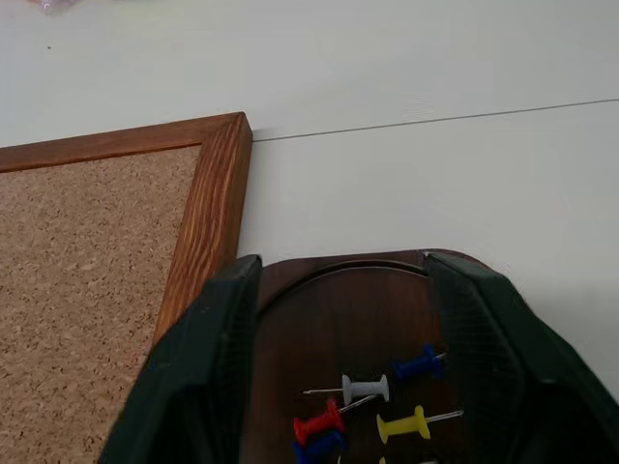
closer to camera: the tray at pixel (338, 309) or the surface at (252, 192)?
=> The tray at pixel (338, 309) is closer to the camera.
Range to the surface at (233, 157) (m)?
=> About 0.168 m from the camera.
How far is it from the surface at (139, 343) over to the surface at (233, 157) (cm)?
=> The distance is about 8.5 cm.
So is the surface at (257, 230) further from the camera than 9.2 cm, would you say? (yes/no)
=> yes
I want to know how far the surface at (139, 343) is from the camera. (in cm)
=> 12.7 cm or so.
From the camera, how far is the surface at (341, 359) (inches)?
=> Roughly 4.6 in.
